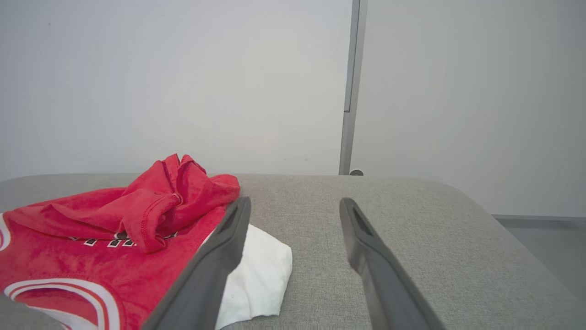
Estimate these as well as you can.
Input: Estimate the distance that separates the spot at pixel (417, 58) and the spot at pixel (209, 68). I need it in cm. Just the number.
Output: 53.7
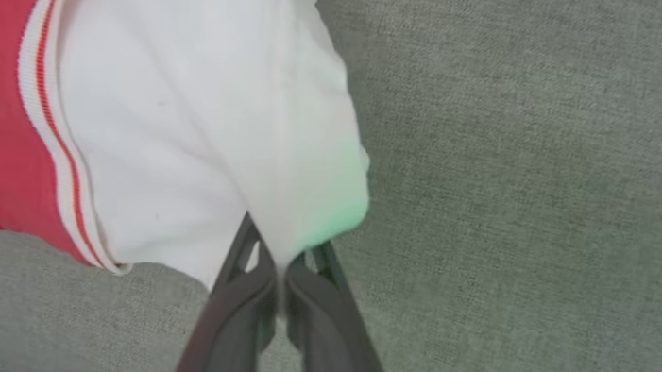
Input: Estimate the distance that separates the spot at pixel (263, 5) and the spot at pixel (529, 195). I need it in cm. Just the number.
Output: 10.2
